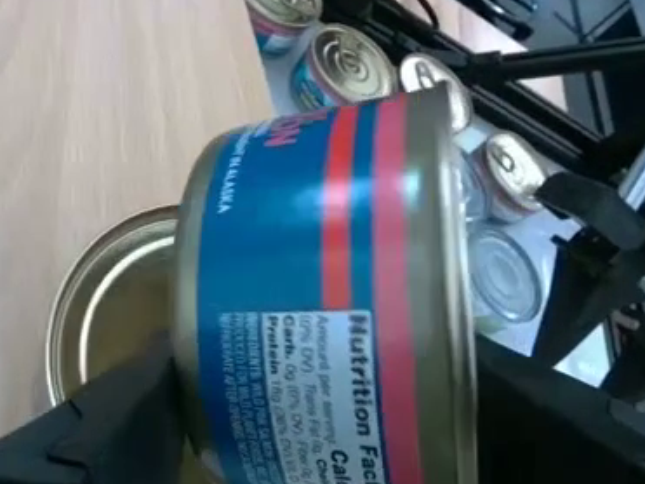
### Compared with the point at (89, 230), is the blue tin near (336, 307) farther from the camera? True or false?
False

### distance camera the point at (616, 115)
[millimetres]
Estimated at 705 millimetres.

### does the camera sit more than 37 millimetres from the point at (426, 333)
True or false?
True

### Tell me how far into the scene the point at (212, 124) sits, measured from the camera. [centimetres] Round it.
Looks like 22 centimetres.

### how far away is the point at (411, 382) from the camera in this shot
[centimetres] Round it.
The point at (411, 382) sits about 8 centimetres away.

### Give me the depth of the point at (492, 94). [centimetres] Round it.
The depth is 62 centimetres.

